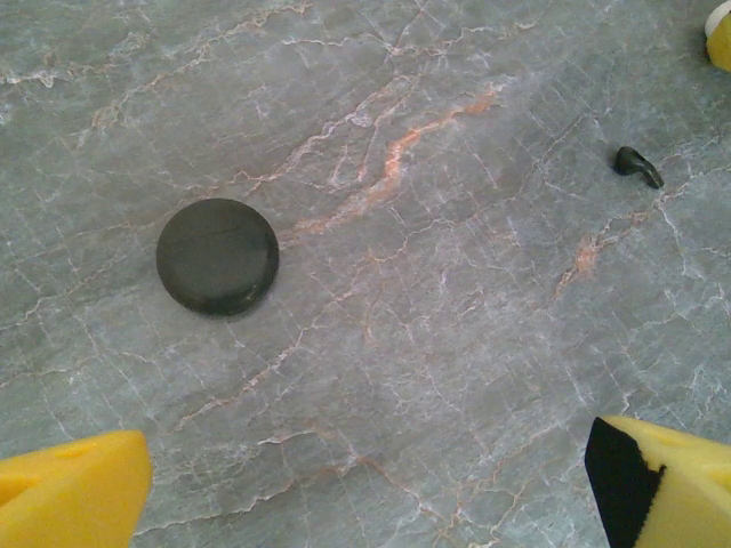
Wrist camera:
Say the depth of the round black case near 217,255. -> 18.1 cm
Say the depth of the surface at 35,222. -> 18.8 cm
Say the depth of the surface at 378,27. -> 24.2 cm
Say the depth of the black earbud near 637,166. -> 24.2 cm
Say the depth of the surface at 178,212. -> 18.4 cm
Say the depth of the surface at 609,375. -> 22.4 cm
